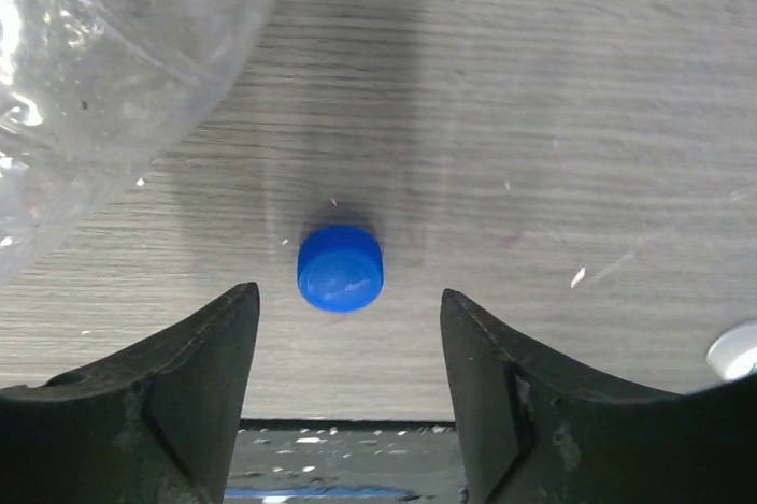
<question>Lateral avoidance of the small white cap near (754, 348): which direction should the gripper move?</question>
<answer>left</answer>
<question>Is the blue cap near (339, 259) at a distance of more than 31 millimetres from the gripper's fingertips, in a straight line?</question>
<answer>nope</answer>
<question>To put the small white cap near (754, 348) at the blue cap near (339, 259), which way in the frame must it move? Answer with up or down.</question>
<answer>up</answer>
